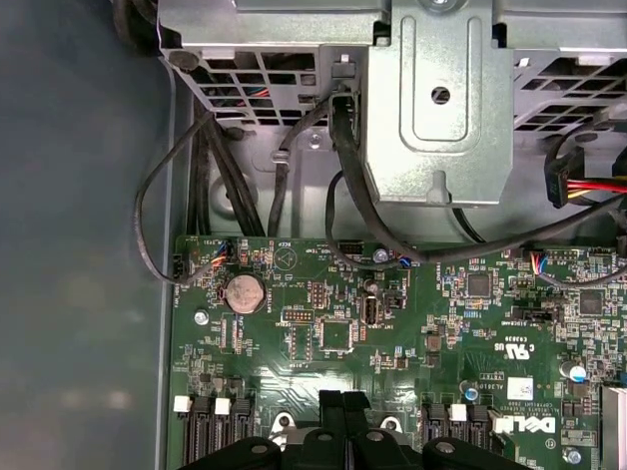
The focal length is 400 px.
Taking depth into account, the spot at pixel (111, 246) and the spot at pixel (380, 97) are 11.8 cm apart.
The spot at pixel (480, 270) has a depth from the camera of 20.7 cm.
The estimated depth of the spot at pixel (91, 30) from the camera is 14.1 cm.
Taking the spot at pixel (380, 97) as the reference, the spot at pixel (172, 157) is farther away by 5.9 cm.
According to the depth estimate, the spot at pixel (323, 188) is 22.6 cm from the camera.
